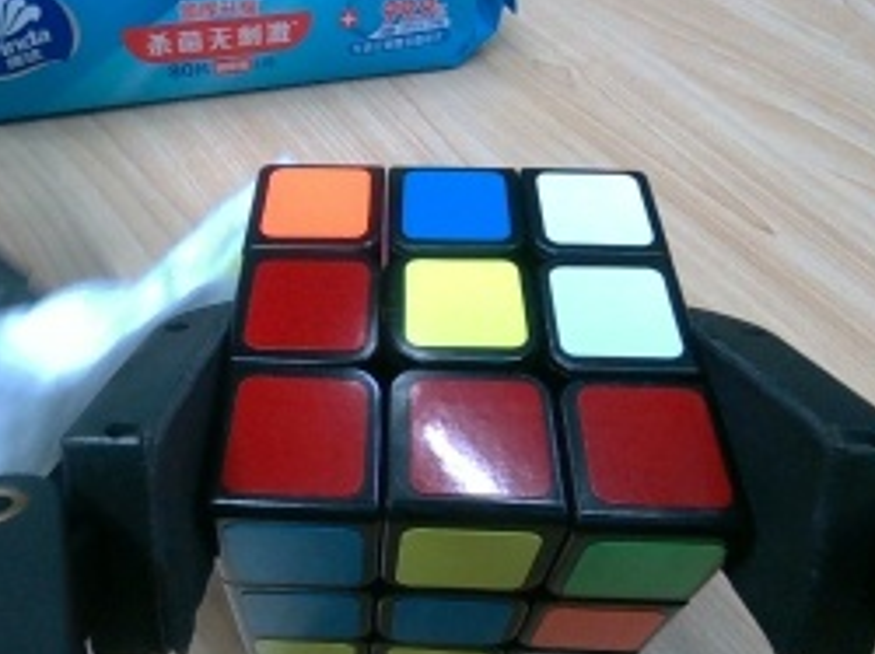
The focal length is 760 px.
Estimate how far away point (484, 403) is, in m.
0.076
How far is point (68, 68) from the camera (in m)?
0.238
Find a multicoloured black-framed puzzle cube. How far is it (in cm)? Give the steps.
Position in the image: (474, 491)
Opposite edges: (226, 422), (716, 429)
Span in pixels = √((716 − 226)² + (429 − 422)²) = 490 px
Physical span ≈ 4.9 cm
Distance = focal length × physical span ÷ span in pixels = 760 × 4.9 ÷ 490 = 7.6 cm
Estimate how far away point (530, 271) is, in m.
0.088
